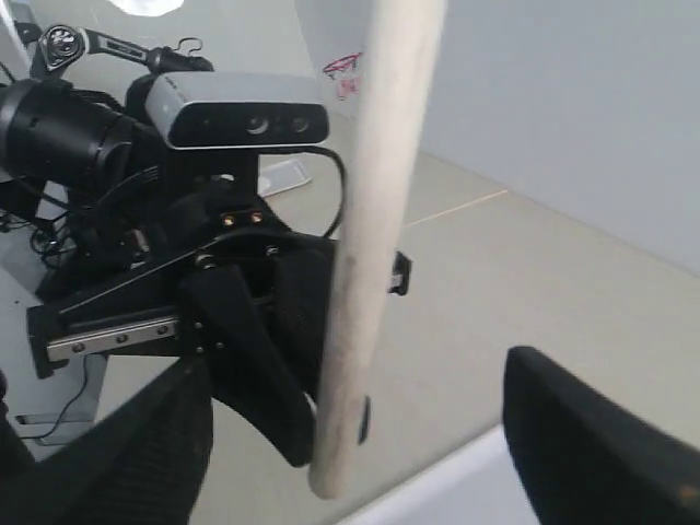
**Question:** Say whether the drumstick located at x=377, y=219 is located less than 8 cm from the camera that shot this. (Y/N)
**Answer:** N

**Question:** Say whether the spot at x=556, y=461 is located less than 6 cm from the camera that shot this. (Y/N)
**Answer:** N

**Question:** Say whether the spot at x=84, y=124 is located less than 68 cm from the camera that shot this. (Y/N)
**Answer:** Y

